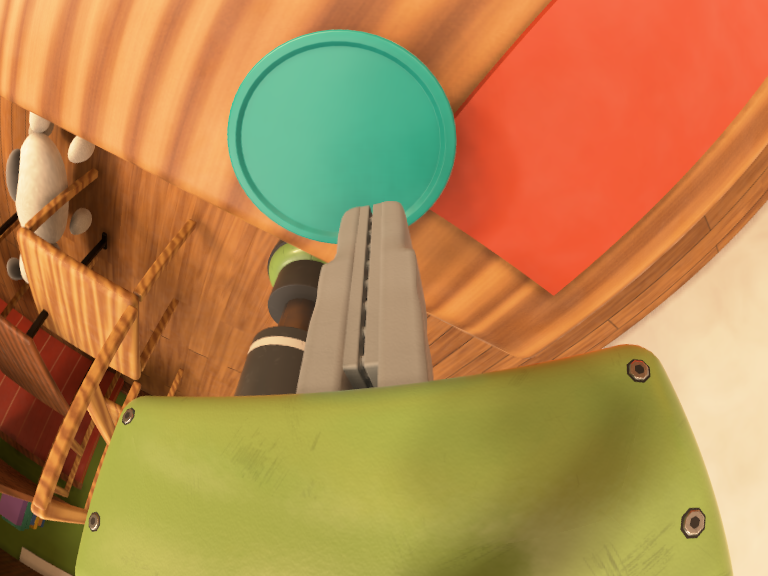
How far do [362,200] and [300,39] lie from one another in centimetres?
7.9

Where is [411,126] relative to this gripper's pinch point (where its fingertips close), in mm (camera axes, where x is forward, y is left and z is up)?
(-11, -14, 33)

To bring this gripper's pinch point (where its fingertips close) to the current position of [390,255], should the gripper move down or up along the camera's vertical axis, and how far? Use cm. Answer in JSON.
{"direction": "down", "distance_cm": 2.6}

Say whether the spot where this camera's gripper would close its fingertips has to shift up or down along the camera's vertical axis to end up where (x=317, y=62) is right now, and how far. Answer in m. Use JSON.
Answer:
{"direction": "up", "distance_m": 0.055}

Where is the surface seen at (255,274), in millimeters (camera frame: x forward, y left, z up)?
(1308, 522, 55)

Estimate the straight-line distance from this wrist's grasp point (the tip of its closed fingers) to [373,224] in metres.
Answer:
0.035

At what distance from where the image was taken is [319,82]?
11.9 centimetres

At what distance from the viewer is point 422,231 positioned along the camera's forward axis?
0.224m

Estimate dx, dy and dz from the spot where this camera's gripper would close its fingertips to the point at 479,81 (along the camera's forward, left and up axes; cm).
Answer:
(1.3, -5.4, 7.7)

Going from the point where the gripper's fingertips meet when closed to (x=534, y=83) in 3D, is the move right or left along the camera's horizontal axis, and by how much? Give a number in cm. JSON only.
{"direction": "right", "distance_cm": 8.2}

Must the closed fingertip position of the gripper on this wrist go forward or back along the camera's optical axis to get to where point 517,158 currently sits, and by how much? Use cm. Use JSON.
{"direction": "forward", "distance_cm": 3.3}

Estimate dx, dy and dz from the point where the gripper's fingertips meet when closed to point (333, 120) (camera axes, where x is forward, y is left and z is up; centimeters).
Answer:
(-1.2, 1.9, 3.6)

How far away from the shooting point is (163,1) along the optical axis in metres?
0.115

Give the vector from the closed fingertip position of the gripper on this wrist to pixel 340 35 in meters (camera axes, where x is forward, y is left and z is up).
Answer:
(-0.038, 0.014, 0.062)

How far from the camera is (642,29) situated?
0.355 ft

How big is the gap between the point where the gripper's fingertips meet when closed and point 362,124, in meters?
0.036

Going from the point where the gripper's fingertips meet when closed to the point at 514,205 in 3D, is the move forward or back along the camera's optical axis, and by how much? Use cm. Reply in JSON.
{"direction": "forward", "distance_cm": 5.4}

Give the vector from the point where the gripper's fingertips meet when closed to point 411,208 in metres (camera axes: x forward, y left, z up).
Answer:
(0.016, -0.015, 0.003)

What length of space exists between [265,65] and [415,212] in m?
0.096

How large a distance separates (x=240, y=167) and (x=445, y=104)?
0.097m
